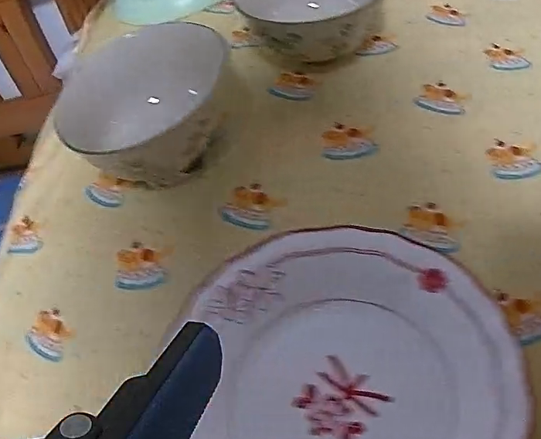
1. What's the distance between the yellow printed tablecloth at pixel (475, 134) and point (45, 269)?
328mm
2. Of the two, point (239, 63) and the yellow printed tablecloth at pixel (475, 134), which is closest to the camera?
the yellow printed tablecloth at pixel (475, 134)
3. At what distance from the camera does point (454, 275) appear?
225mm
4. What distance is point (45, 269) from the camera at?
321mm
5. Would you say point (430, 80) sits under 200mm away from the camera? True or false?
false
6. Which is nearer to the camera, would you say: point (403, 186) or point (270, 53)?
point (403, 186)
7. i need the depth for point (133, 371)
268mm
